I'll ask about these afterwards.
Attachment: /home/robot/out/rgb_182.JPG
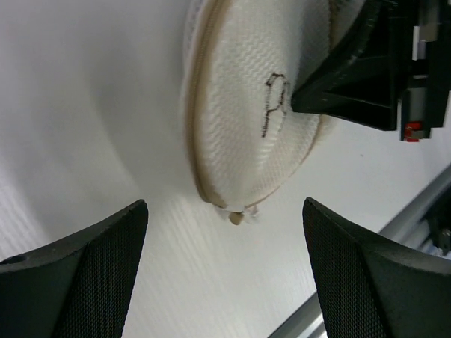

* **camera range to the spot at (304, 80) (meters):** 0.232
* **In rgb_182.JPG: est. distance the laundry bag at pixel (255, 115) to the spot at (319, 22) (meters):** 0.104
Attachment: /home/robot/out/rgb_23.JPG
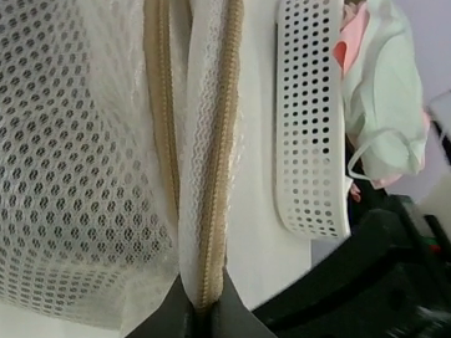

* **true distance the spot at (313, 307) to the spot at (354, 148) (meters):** 0.376
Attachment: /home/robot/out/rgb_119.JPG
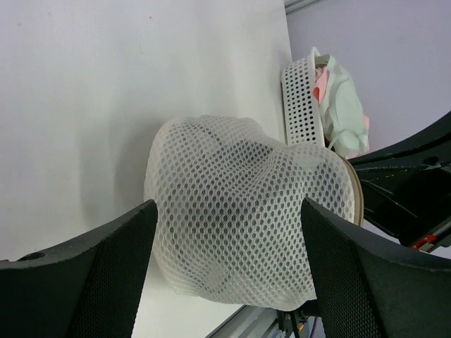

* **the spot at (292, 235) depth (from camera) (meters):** 0.189
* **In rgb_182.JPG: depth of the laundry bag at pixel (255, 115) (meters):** 0.178
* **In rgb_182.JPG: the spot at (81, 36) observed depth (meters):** 0.174
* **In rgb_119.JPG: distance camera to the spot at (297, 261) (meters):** 0.192
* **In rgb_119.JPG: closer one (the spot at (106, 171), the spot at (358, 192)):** spot at (358, 192)
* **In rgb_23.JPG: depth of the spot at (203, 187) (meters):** 0.112
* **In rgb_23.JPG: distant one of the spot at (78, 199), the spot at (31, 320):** spot at (31, 320)
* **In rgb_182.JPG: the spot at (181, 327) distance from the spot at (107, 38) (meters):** 0.202
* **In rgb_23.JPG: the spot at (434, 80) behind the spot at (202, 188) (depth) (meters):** 0.637
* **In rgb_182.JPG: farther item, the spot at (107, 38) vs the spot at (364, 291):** spot at (107, 38)
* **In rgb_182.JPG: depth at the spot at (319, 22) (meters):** 0.221
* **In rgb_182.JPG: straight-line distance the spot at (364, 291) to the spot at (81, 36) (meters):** 0.193
